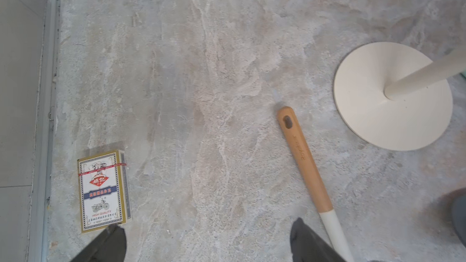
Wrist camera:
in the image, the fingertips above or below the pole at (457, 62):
below
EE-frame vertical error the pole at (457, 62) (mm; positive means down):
-42
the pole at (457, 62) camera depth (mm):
183
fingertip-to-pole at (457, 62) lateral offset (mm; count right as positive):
217
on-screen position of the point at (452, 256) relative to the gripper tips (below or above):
below
